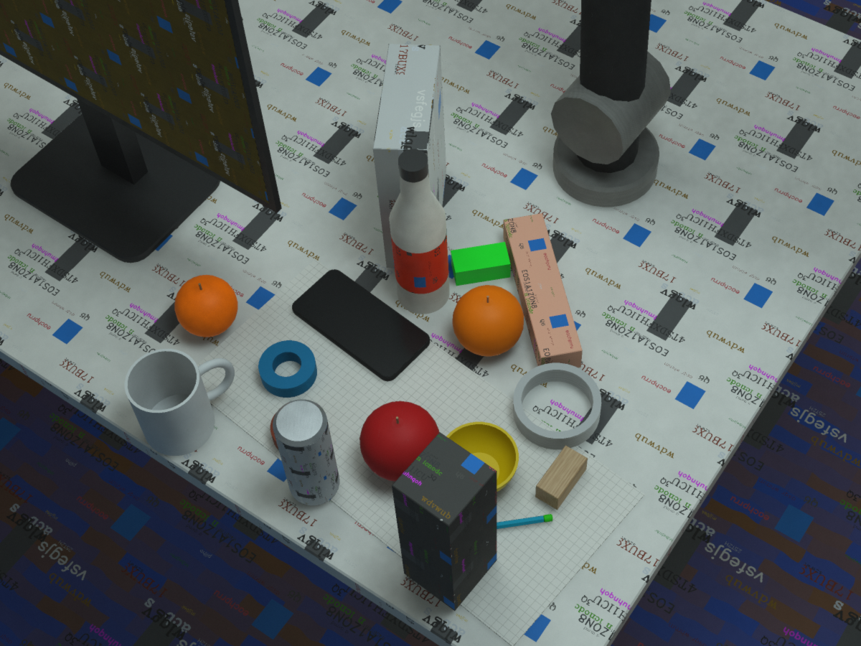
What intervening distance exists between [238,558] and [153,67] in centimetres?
112.6

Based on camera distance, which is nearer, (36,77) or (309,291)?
(309,291)

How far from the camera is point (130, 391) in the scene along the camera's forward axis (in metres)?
1.42

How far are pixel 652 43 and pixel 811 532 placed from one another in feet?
3.09

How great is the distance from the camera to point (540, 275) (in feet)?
5.03

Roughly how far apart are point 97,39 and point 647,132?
2.126ft

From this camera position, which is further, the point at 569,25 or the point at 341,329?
the point at 569,25

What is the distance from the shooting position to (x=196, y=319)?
150.0 centimetres

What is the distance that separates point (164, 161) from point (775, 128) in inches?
29.53

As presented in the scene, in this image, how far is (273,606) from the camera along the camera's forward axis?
7.399ft

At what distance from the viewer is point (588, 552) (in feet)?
4.53

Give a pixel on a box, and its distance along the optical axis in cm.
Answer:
(409,125), 143.4 cm

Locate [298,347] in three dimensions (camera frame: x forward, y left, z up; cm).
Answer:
(151.1, 14.5, -2.6)

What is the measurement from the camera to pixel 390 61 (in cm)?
148.6

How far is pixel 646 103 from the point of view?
5.035 feet

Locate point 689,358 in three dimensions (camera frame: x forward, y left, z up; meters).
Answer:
(1.506, -0.284, -0.039)

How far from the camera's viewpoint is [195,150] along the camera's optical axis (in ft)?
4.81

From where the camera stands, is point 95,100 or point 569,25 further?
point 569,25
